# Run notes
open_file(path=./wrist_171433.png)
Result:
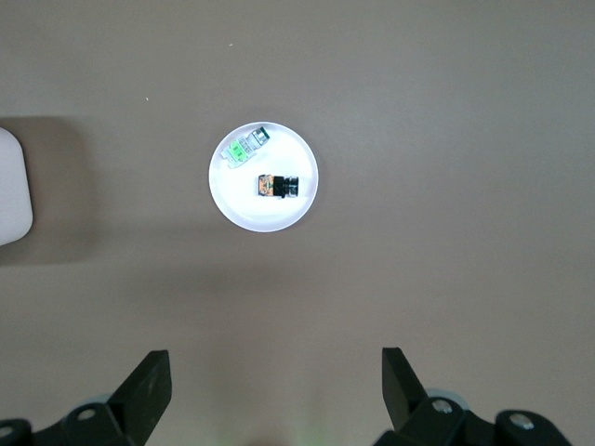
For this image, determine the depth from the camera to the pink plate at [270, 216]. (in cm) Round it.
approx. 63 centimetres

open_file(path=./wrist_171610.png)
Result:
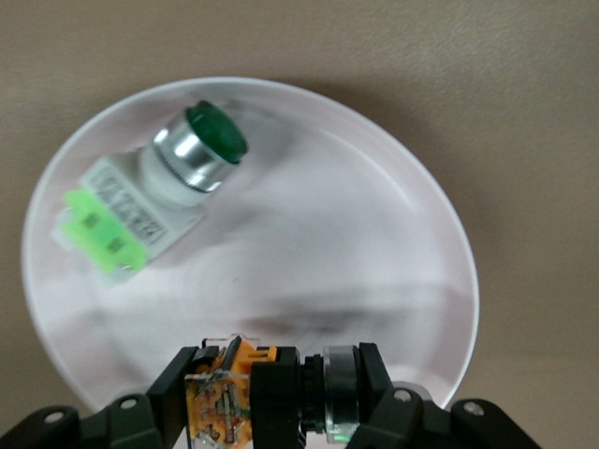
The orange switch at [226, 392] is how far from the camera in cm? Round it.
approx. 12 centimetres

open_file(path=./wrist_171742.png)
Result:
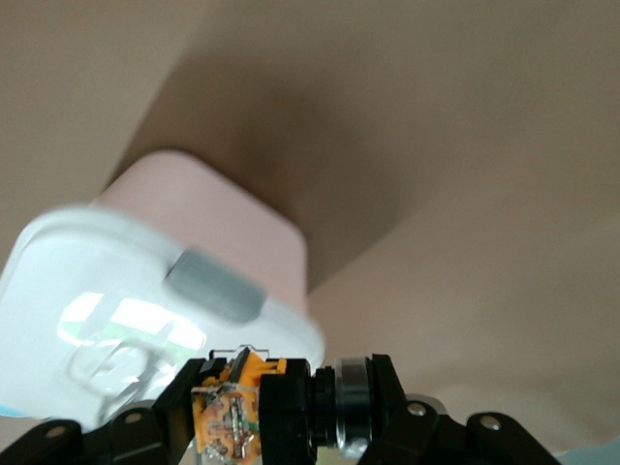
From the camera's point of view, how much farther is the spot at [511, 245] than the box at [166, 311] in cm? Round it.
approx. 13 centimetres

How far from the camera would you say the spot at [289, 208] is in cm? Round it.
approx. 39 centimetres

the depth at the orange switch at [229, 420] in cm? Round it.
approx. 13 centimetres

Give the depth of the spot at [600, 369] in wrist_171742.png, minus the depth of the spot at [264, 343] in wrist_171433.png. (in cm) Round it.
-14 centimetres

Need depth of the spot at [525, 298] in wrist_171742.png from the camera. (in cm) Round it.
approx. 45 centimetres

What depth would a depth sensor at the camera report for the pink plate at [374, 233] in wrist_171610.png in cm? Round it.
approx. 14 centimetres

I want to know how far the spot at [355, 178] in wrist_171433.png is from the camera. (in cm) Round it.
approx. 62 centimetres

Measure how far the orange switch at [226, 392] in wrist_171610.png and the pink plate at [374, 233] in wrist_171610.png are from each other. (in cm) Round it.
approx. 8 centimetres

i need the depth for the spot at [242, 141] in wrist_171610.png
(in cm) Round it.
approx. 13 centimetres

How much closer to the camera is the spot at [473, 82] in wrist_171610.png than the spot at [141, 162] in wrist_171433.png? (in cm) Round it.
49 centimetres

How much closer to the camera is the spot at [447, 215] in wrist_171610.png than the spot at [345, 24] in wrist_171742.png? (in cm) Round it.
15 centimetres

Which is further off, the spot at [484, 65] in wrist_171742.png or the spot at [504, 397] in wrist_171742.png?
the spot at [504, 397] in wrist_171742.png

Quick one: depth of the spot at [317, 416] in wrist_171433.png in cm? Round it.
approx. 69 centimetres

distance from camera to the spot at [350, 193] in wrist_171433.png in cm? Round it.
approx. 63 centimetres

